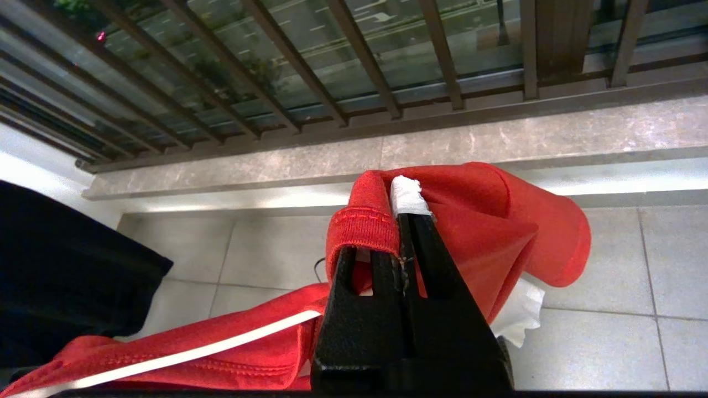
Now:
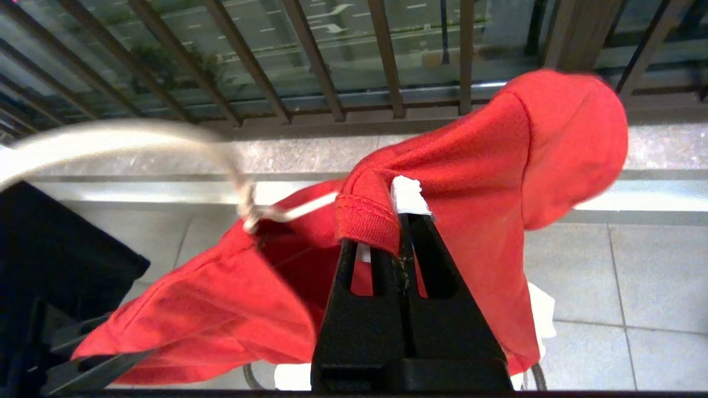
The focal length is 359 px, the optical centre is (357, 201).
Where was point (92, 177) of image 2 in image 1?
[148, 193]
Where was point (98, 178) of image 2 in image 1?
[153, 193]
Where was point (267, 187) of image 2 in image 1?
[291, 191]
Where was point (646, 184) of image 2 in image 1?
[666, 164]
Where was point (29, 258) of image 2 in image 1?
[78, 270]
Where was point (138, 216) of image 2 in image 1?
[192, 223]
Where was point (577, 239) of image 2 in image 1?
[603, 224]
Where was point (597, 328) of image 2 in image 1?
[624, 318]
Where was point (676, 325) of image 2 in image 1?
out of view
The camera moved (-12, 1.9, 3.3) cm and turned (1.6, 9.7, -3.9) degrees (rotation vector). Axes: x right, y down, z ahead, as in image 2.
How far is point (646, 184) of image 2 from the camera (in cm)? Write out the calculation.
In image 1: (666, 164)
Lens distortion: small
With the camera's turn undone = (666, 164) rotated by (-1.6, -9.7, 3.9) degrees = (574, 195)
Parallax in x = 574 - 646 = -72 px
Pixels from centre = 574 - 357 = 217 px
Depth = (focal length * move right - pixels from centre * move ahead) / parallax = (359 * (-12) - 217 * 3.3) / (-72) = (-4308 - 716.1) / (-72) = -5024.1 / (-72) = 69.8 cm
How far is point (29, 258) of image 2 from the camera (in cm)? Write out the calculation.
In image 1: (78, 270)
Lens distortion: small
With the camera's turn undone = (78, 270) rotated by (-1.6, -9.7, 3.9) degrees = (-43, 268)
Parallax in x = -43 - 29 = -72 px
Pixels from centre = -43 - 357 = -400 px
Depth = (focal length * move right - pixels from centre * move ahead) / parallax = (359 * (-12) - (-400) * 3.3) / (-72) = (-4308 - (-1320)) / (-72) = -2988 / (-72) = 41.5 cm
